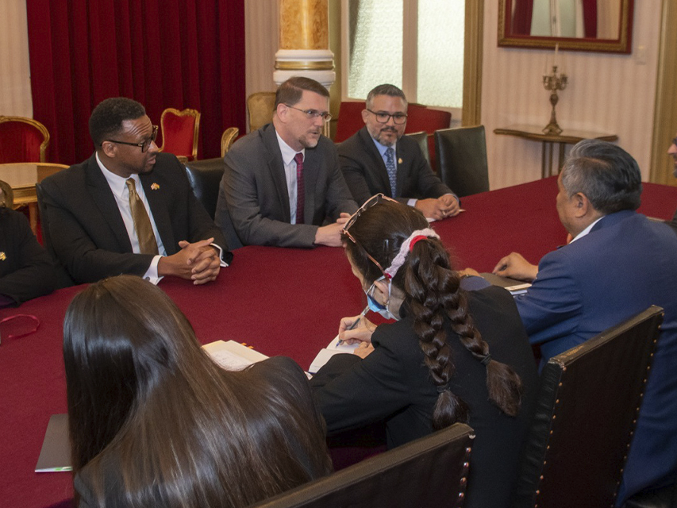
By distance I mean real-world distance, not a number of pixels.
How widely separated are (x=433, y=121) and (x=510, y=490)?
5.13 m

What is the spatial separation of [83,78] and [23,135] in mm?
852

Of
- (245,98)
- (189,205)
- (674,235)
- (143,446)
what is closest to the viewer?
(143,446)

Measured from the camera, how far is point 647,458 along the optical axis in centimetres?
212

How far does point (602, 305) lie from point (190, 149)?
16.5 feet

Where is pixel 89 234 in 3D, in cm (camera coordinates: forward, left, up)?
(308, 90, 7)

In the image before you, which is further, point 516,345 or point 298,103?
point 298,103

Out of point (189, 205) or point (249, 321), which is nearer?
point (249, 321)

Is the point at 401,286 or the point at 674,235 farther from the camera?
the point at 674,235

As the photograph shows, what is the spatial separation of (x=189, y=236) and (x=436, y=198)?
1.18 m

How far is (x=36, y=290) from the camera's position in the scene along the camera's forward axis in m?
2.63

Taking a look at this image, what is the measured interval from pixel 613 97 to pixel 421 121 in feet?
5.02

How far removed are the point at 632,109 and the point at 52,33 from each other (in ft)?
14.7

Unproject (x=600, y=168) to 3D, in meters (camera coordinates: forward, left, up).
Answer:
(2.36, -0.73, 0.24)

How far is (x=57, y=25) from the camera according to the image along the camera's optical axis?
6.78 m

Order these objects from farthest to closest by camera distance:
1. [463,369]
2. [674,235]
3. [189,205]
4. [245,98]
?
1. [245,98]
2. [189,205]
3. [674,235]
4. [463,369]

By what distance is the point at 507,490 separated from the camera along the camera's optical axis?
180 centimetres

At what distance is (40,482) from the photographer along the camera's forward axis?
161cm

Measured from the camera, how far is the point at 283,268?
9.68 ft

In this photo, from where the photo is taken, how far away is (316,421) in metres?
1.53

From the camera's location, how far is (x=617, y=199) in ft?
7.74

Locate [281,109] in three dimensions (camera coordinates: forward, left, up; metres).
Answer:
(3.65, 0.25, 0.62)

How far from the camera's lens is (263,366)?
1.53 meters
